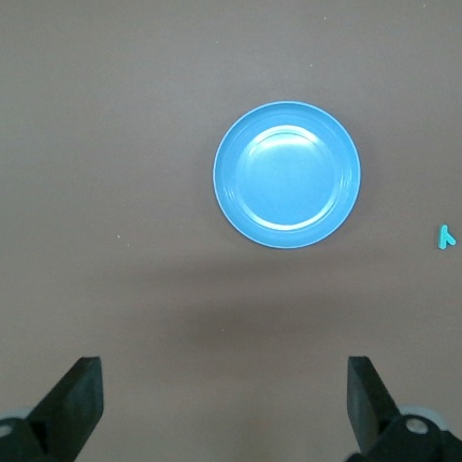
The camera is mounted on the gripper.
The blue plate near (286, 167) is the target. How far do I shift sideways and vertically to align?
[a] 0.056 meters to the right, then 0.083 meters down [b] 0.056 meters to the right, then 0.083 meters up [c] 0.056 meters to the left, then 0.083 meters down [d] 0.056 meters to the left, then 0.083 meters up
b
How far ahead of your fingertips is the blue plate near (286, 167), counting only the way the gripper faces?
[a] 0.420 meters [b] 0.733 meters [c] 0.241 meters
a
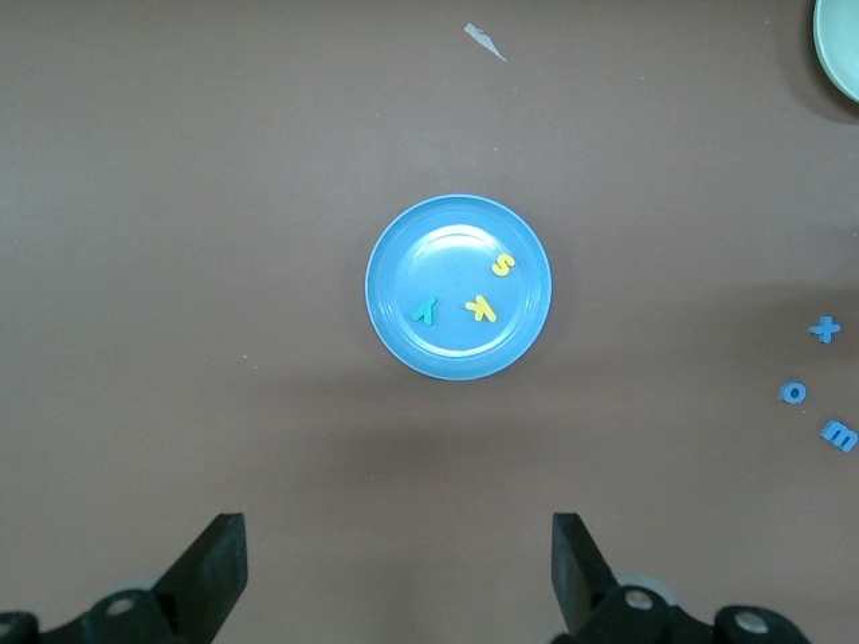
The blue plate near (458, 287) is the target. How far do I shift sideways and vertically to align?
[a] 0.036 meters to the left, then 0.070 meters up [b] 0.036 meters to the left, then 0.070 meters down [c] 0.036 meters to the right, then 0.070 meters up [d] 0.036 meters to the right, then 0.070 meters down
c
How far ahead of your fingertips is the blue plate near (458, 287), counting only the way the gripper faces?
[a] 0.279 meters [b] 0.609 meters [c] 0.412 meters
c
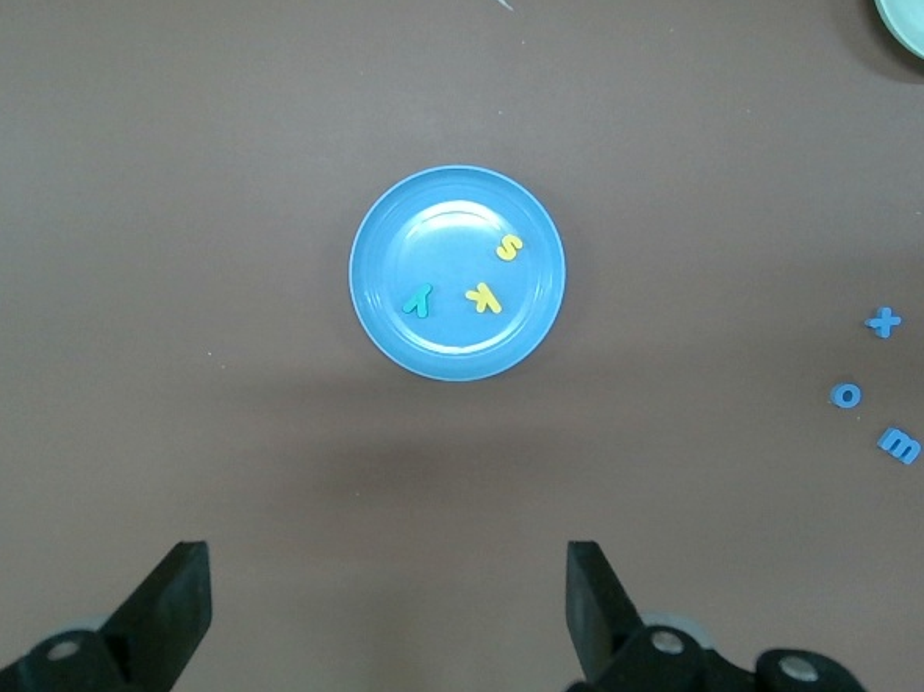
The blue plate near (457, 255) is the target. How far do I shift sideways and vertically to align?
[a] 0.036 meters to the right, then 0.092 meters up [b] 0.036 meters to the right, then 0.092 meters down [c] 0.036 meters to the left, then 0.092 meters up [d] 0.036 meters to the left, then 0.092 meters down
a
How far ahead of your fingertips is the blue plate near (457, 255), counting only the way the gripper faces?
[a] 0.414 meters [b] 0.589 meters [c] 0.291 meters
a
